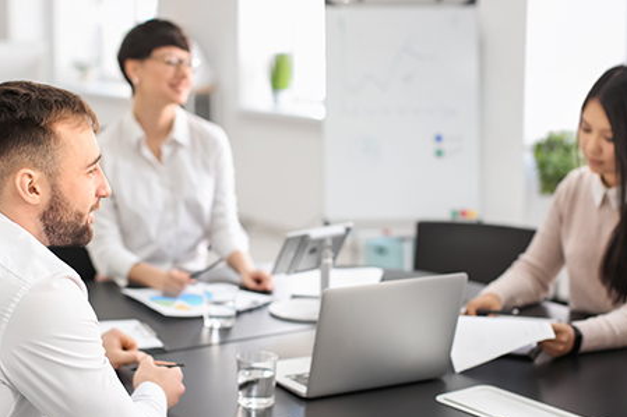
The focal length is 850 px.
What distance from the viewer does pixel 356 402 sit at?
1506 millimetres

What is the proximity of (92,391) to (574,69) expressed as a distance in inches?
145

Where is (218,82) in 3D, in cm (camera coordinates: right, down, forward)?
(-71, -94, 639)

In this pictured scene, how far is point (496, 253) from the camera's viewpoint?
2.69 meters

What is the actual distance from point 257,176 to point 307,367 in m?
4.56

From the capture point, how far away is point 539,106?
174 inches

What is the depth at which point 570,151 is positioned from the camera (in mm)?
4014

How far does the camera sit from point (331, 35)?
3920mm

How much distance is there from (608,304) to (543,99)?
2425 millimetres

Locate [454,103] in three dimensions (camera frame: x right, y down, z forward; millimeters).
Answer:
(637, -473, 3890)

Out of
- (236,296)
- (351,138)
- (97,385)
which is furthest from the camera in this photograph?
(351,138)

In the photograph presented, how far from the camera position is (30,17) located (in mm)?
9109

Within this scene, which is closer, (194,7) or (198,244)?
(198,244)

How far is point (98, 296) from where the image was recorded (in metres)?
2.21

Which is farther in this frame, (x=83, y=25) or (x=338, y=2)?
(x=83, y=25)

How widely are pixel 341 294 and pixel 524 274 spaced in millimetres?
983

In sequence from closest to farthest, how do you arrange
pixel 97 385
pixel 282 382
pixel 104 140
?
pixel 97 385 < pixel 282 382 < pixel 104 140

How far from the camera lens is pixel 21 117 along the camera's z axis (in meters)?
1.19

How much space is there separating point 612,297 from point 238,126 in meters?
4.48

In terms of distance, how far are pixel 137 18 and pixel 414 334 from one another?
7.19 metres

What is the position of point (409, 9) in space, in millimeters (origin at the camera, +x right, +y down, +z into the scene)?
(434, -900, 3888)

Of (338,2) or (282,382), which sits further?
(338,2)

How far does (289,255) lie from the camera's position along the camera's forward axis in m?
2.07
